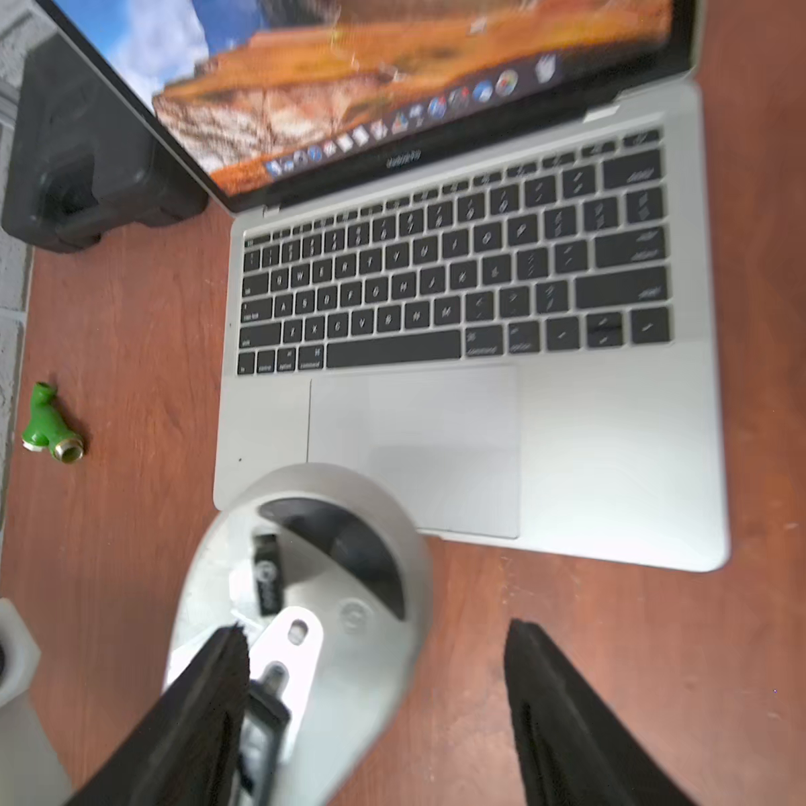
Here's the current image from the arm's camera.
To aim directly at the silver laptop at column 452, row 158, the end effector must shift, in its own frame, up.
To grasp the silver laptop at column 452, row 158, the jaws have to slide right.
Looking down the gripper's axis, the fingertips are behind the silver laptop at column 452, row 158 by 25 centimetres.
